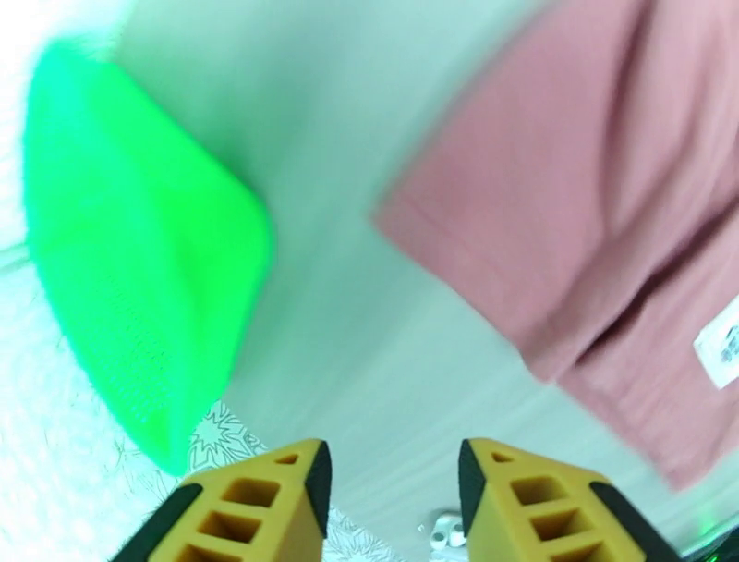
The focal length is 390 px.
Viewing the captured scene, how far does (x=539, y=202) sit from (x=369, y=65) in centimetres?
10.3

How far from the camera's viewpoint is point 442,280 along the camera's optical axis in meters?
0.187

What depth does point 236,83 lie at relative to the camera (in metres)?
0.205

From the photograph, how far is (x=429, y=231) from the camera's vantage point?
18.2cm

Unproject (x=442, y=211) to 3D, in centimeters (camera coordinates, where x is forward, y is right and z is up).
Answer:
(17.7, 2.8, 2.9)

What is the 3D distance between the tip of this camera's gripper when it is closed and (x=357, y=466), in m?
0.195

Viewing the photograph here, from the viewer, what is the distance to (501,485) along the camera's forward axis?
65mm

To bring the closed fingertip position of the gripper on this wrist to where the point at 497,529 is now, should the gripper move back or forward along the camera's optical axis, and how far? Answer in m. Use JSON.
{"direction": "back", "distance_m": 0.034}

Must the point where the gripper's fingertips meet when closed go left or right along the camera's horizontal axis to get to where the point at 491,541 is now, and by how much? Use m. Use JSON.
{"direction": "right", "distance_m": 0.018}

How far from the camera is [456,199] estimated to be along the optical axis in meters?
0.171

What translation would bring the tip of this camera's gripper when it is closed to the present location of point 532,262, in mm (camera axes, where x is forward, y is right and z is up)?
(74, 65, 54)

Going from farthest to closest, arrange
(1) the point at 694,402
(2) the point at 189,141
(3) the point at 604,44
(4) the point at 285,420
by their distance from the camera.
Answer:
(4) the point at 285,420 → (2) the point at 189,141 → (1) the point at 694,402 → (3) the point at 604,44

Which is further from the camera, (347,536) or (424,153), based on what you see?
(347,536)

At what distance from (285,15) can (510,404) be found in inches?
9.81

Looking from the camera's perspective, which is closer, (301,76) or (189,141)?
(301,76)

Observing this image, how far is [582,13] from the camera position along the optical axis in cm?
11.7

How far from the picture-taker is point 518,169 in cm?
15.5

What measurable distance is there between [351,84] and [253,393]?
236mm

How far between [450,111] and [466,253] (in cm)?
6.6

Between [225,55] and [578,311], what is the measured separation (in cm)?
25.0

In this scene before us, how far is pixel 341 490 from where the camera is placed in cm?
28.2

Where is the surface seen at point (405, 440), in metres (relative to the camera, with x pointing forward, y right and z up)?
(0.231, 0.015, -0.106)

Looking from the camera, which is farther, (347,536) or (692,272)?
(347,536)

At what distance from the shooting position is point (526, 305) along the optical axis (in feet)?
0.564

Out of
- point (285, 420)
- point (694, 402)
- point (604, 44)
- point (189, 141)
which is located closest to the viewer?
point (604, 44)

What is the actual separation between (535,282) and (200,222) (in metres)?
0.181

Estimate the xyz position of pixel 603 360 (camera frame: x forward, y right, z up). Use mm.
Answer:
(161, 107, -42)
